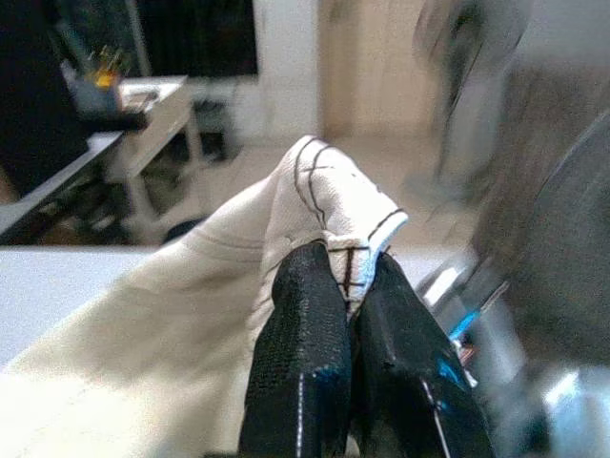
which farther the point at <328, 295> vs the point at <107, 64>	The point at <107, 64>
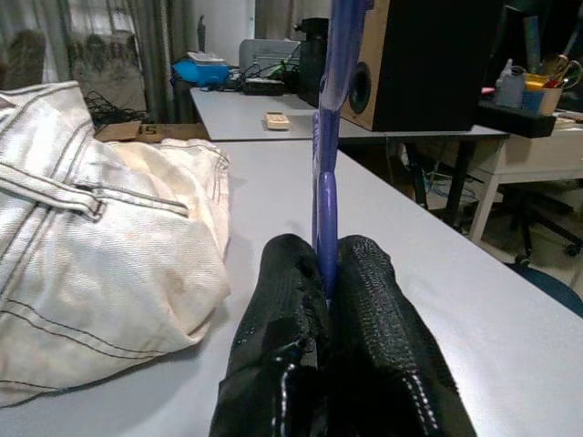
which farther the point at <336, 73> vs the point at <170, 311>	The point at <170, 311>
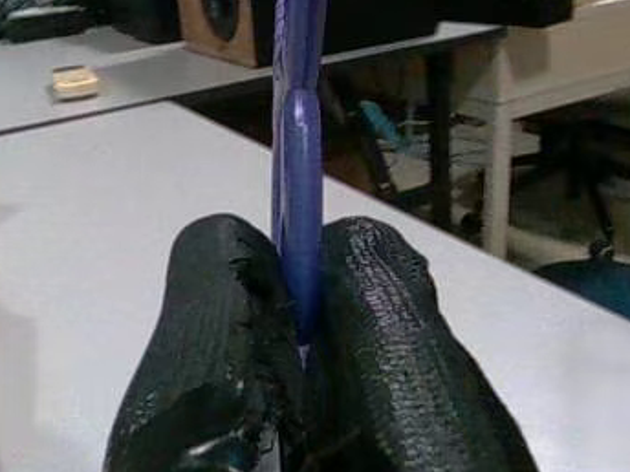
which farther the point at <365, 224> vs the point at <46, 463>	The point at <46, 463>
